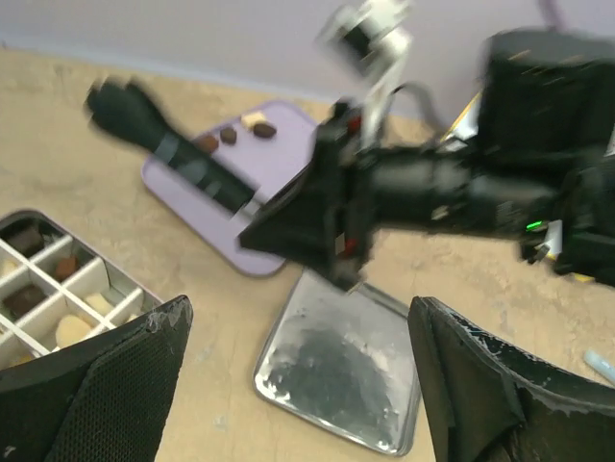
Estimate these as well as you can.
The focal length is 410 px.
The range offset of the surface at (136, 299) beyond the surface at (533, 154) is 187 mm.
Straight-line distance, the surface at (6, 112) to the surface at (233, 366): 422 mm.
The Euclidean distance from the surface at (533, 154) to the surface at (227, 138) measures 473 mm.
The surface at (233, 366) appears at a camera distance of 431 mm.
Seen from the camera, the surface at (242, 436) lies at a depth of 395 mm.
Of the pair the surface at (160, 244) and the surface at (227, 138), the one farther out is the surface at (227, 138).
